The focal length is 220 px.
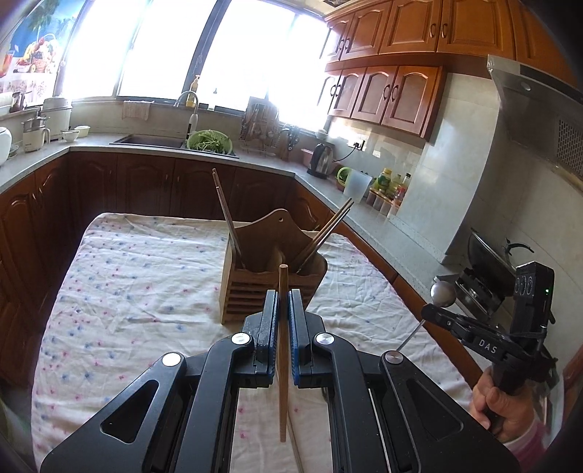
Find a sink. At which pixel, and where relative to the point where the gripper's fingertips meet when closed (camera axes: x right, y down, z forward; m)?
(153, 139), offset (-0.891, -0.730, 1.159)

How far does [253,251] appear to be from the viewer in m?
0.350

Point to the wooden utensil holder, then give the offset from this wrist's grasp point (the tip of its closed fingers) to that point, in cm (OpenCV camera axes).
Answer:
[272,276], offset (-1.2, 1.8, 18.1)

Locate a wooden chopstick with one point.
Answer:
(282, 349)

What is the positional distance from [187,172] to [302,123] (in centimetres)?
124.8

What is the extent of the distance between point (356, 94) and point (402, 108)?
439 mm

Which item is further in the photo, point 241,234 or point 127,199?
point 127,199

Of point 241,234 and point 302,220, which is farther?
point 302,220

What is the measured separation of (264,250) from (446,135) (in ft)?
3.214

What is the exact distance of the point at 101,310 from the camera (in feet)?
0.857

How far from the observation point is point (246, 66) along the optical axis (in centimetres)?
146.1

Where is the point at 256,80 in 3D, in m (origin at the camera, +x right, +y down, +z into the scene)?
(-0.204, -1.340, 1.556)

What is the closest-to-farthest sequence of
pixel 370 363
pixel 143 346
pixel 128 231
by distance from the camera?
1. pixel 370 363
2. pixel 143 346
3. pixel 128 231

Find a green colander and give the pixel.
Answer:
[210, 141]

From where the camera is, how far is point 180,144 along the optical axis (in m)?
1.316

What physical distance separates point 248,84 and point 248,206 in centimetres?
111.3

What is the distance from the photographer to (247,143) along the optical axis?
152.1 cm

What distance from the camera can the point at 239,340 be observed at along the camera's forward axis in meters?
0.078

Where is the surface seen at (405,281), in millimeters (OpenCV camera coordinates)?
(383, 131, 610)

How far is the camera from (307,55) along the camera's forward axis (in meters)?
1.532

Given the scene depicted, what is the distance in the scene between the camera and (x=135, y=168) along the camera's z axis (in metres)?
1.006
